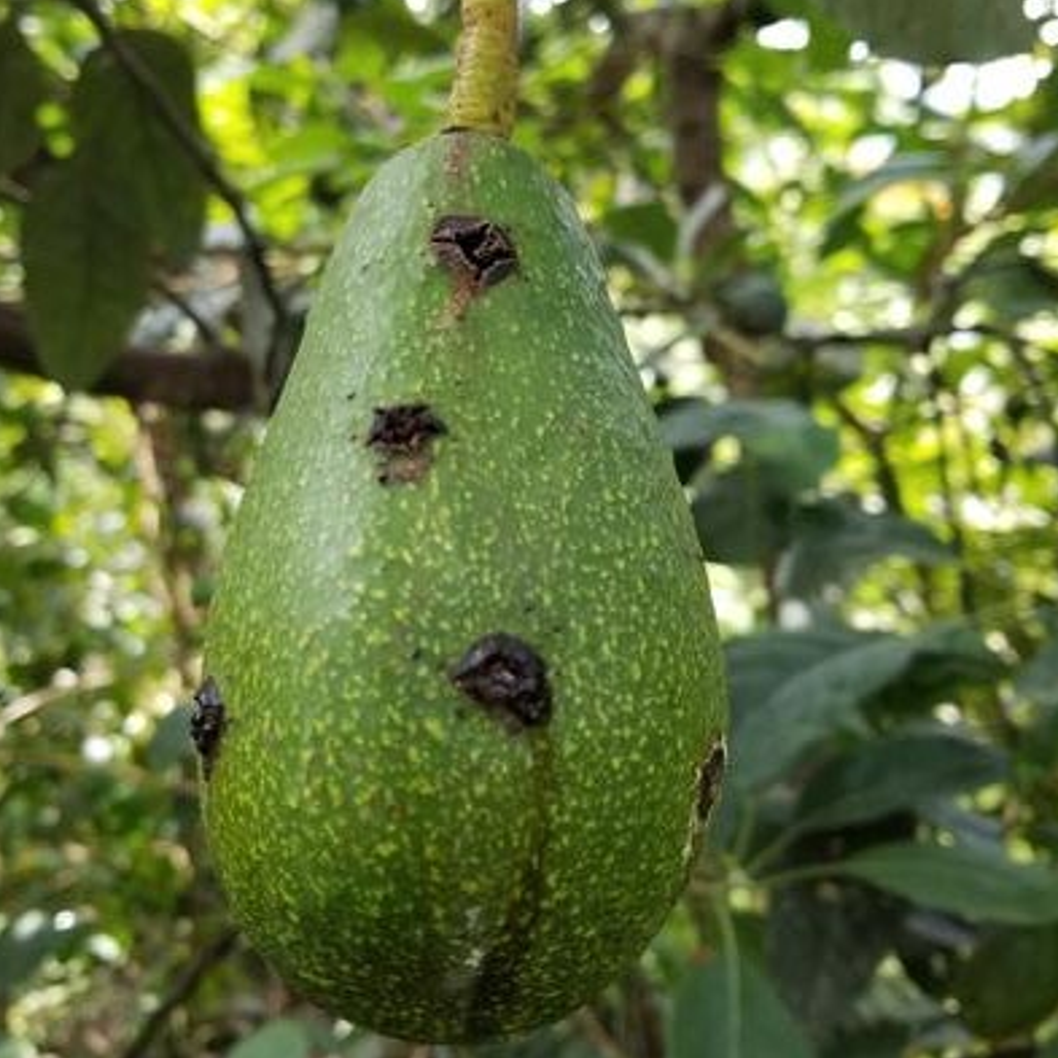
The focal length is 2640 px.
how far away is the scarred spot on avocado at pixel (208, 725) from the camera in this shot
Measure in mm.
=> 394 millimetres
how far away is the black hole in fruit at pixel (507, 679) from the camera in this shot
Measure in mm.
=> 366 millimetres
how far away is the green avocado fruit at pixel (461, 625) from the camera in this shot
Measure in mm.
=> 369 millimetres
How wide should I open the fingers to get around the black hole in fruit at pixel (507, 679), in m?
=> 0.010 metres
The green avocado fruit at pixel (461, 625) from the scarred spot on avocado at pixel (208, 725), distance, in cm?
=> 4.8 centimetres
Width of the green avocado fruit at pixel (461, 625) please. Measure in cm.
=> 7.2 centimetres
